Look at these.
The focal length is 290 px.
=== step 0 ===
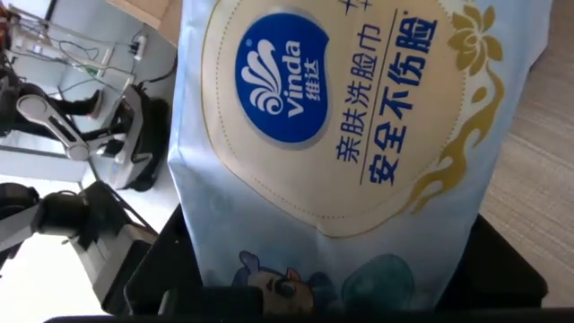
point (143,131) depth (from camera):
158.9 centimeters
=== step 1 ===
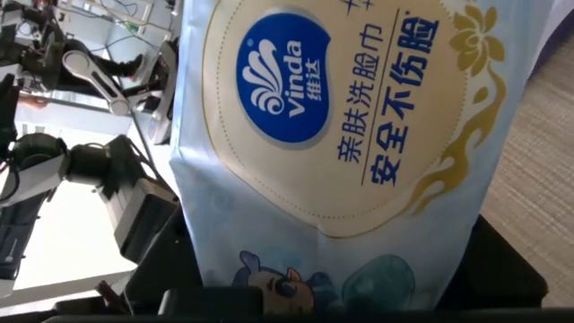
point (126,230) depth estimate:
53.4 centimeters
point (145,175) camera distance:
55.7 centimeters
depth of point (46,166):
55.8 centimeters
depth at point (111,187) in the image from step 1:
59.8 centimeters
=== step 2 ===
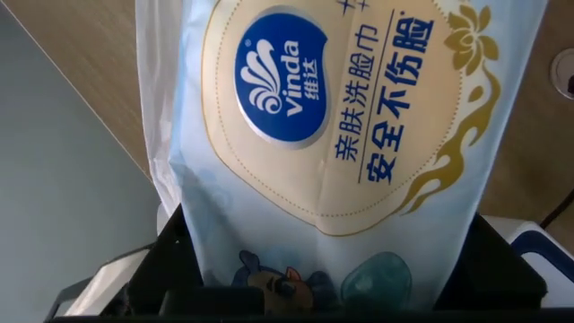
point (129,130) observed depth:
28.5 centimeters
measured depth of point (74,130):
92.9 centimeters
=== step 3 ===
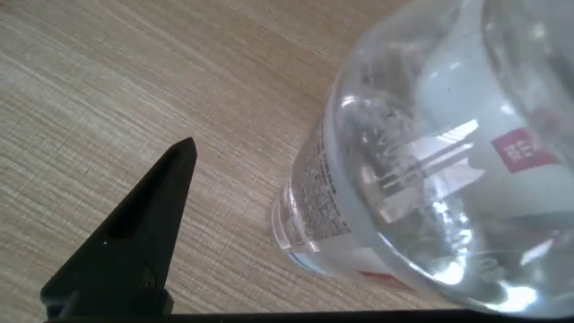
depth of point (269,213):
19.3 centimeters
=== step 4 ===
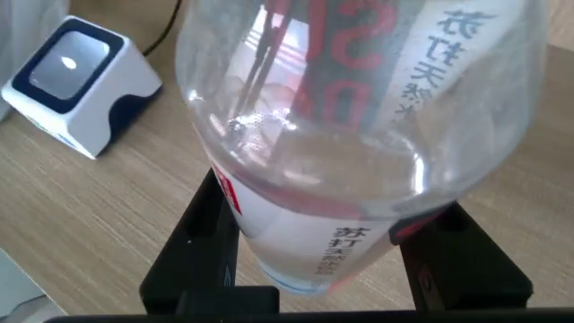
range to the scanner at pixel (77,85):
27.4 centimeters
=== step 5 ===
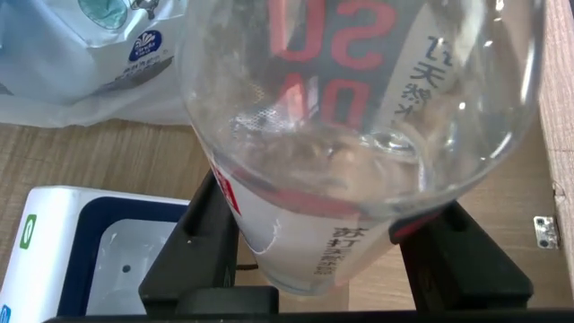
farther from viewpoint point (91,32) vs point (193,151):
point (193,151)
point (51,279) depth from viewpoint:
14.8 centimeters
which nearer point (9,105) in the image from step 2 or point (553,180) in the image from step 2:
point (553,180) in the image from step 2
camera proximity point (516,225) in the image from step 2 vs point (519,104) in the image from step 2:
point (516,225) in the image from step 2
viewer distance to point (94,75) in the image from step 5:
13.9 centimeters
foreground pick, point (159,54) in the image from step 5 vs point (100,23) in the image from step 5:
point (100,23) in the image from step 5
